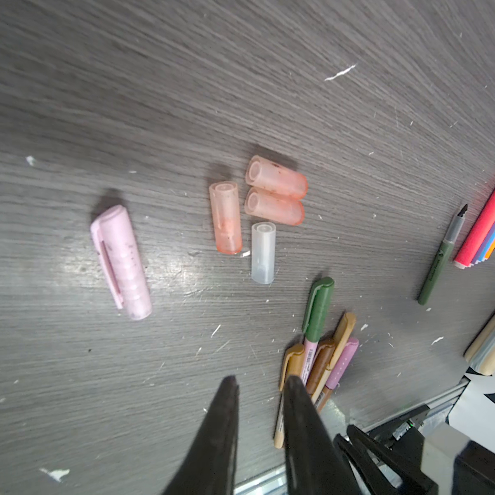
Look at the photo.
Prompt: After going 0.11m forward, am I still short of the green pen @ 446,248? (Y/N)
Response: Y.

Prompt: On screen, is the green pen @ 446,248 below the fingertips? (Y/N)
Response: N.

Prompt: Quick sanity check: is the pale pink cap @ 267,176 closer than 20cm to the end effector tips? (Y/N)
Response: Y.

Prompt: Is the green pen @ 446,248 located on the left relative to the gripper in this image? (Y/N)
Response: N.

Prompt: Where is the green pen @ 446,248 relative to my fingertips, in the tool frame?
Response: Right by 0.212m, down by 0.063m, forward by 0.208m.

